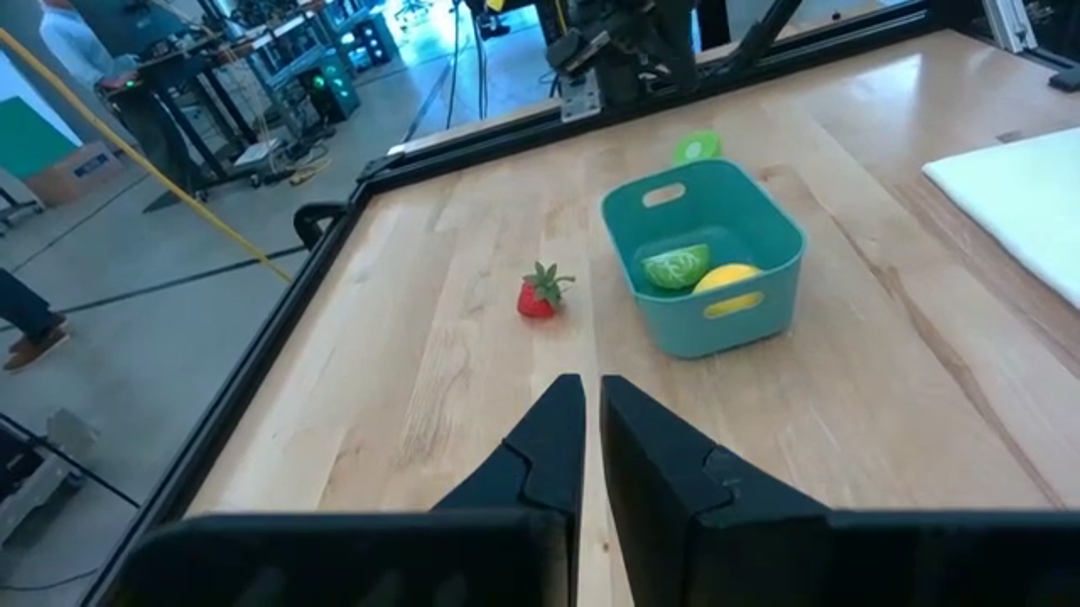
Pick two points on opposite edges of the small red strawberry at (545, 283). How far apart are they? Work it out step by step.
Physical size ≈ 4.4 cm
Endpoints: (530, 316), (555, 265)
Size in the image = sqrt((555 - 530)^2 + (316 - 265)^2) = 57 px
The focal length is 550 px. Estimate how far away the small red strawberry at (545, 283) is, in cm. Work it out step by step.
Distance from the camera = focal length * physical size / size in the image = 550 * 4.4 / 57 = 42.5 cm
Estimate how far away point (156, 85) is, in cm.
338.5
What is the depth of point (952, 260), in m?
0.337
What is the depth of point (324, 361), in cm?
47.4
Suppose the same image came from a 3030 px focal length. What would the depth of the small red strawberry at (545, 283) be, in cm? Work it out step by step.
Distance from the camera = focal length * physical size / size in the image = 3030 * 4.4 / 57 = 233.9 cm
